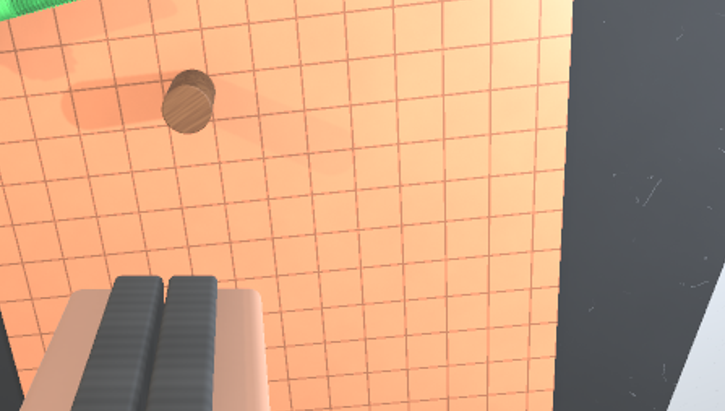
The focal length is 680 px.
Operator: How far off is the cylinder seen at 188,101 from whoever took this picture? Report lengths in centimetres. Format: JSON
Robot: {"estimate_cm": 36.0}
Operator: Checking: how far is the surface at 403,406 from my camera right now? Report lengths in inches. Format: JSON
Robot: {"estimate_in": 20.3}
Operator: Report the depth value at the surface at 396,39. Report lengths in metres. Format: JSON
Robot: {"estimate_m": 0.408}
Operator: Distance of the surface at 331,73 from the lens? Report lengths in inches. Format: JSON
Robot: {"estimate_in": 16.1}
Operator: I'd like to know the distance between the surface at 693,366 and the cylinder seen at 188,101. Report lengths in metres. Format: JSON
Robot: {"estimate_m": 1.374}
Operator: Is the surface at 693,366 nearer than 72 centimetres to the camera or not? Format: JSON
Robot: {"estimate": false}
